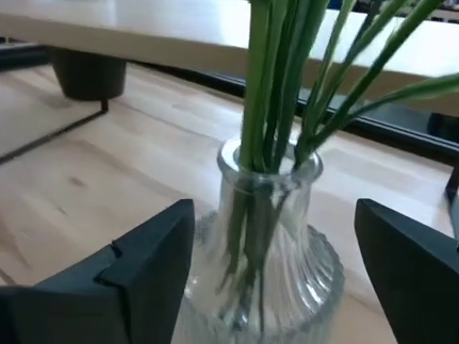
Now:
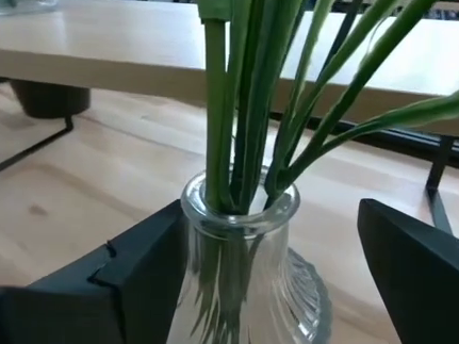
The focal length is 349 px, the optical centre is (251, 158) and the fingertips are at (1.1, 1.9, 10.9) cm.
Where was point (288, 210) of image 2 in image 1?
[313, 174]
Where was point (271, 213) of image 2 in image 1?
[297, 174]
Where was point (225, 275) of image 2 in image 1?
[251, 231]
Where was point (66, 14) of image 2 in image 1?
[118, 0]
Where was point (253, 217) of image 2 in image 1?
[282, 177]
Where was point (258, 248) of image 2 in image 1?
[283, 206]
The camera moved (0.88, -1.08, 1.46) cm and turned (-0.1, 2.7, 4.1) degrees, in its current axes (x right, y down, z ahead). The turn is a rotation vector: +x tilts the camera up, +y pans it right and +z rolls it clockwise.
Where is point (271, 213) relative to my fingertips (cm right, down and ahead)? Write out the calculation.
Same point in image 1: (297, 174)
Lens distortion: small
Without the rotation = (297, 174) rotated by (0.1, -2.7, -4.1) degrees = (281, 171)
Shift in y = 171 - 213 = -42 px
Pixels from centre = 171 - 158 = 13 px
Depth = (focal length × move down - pixels from centre × move ahead) / shift = (349 × (-1.08) - 13 × 1.46) / (-42) = (-376.92 - 18.98) / (-42) = -395.9 / (-42) = 9.4 cm
Right of the camera = (x - centre x) × depth / focal length = (271 - 251) × 9.4 / 349 = 0.5 cm
Down from the camera = (y - centre y) × depth / focal length = (213 - 158) × 9.4 / 349 = 1.5 cm
From the fingertips = (right, down, depth) - fingertips = (0.5, 1.5, 9.4) - (1.1, 1.9, 10.9) = (-0.6, -0.4, -1.5) cm
Between the fingers? yes
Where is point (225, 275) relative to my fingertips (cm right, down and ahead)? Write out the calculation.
Same point in image 1: (251, 231)
Lens distortion: small
Without the rotation = (251, 231) rotated by (0.1, -2.7, -4.1) degrees = (240, 231)
Shift in y = 231 - 275 = -44 px
Pixels from centre = 231 - 158 = 73 px
Depth = (focal length × move down - pixels from centre × move ahead) / shift = (349 × (-1.08) - 73 × 1.46) / (-44) = (-376.92 - 106.58) / (-44) = -483.5 / (-44) = 11.0 cm
Right of the camera = (x - centre x) × depth / focal length = (225 - 251) × 11.0 / 349 = -0.8 cm
Down from the camera = (y - centre y) × depth / focal length = (275 - 158) × 11.0 / 349 = 3.7 cm
From the fingertips = (right, down, depth) - fingertips = (-0.8, 3.7, 11.0) - (1.1, 1.9, 10.9) = (-1.9, 1.8, 0.1) cm
Between the fingers? maybe
